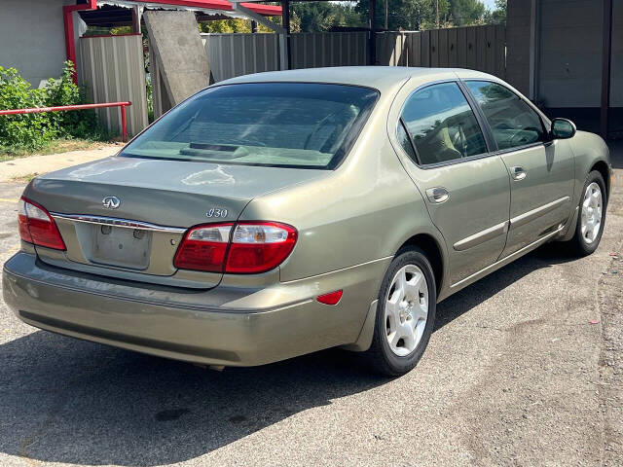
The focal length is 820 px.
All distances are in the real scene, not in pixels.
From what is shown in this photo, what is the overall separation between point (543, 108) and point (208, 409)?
1466 cm

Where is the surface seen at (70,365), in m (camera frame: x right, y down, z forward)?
(-1.36, 0.74, 4.62)

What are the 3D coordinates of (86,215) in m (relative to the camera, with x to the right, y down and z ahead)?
(-1.06, -0.08, 3.86)

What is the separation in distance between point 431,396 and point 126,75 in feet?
42.6

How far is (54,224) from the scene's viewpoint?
402 centimetres

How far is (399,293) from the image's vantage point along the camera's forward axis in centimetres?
430

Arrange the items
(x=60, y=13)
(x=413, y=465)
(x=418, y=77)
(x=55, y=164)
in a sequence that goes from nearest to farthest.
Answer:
1. (x=413, y=465)
2. (x=418, y=77)
3. (x=55, y=164)
4. (x=60, y=13)

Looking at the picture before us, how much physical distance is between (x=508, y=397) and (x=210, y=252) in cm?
169

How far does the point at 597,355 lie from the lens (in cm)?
463

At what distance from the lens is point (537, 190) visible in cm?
569

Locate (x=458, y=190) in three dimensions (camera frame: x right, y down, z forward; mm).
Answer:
(857, -252, 4758)

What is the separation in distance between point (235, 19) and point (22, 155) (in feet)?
87.8

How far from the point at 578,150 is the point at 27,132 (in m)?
10.5

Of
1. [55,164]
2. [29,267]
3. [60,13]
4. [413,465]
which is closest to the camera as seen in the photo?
[413,465]

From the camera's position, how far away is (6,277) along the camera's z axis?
4.19m

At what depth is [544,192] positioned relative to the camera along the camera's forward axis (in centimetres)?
580

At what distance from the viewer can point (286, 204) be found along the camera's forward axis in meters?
3.65

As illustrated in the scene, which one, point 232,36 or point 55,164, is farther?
point 232,36

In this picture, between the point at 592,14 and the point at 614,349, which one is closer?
the point at 614,349

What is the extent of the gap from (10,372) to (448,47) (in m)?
17.0

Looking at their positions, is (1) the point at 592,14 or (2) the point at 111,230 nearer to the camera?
(2) the point at 111,230

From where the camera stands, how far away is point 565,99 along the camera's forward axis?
17312 mm

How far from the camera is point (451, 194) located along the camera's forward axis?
4.68 meters
